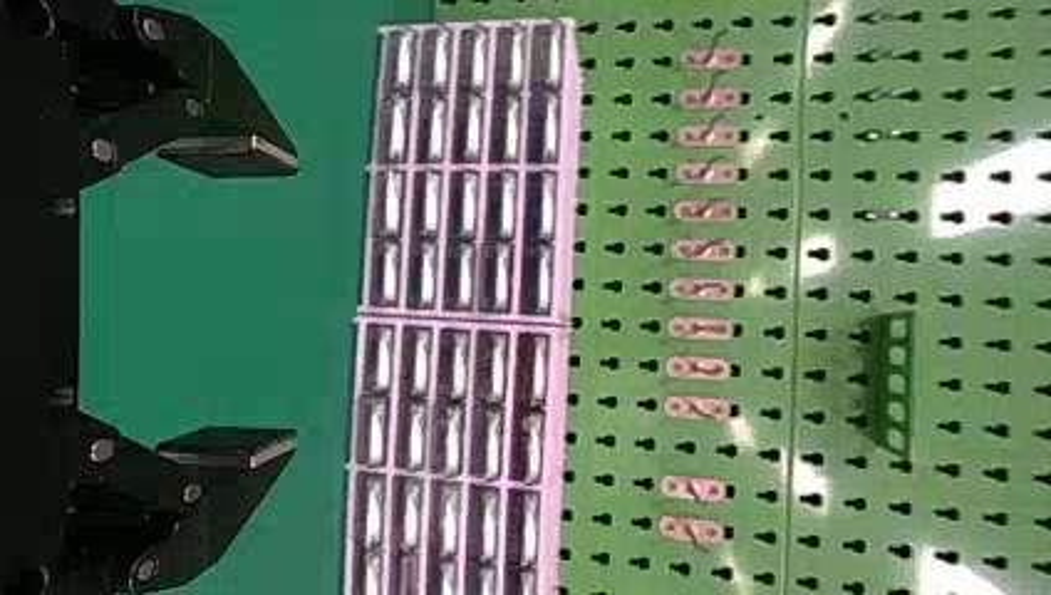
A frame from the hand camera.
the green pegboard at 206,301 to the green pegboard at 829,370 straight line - 26 inches
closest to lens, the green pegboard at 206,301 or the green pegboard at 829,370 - the green pegboard at 206,301
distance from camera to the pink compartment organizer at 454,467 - 22 inches
